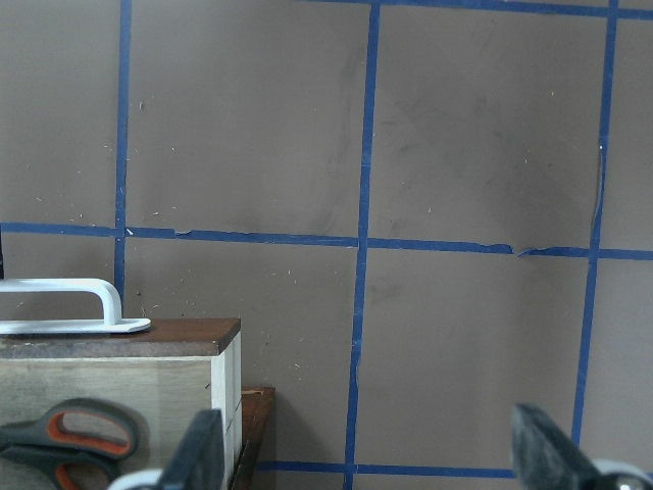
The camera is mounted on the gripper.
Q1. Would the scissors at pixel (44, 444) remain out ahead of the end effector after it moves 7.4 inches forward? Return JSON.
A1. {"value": false}

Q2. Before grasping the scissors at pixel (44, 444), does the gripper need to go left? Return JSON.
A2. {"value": true}

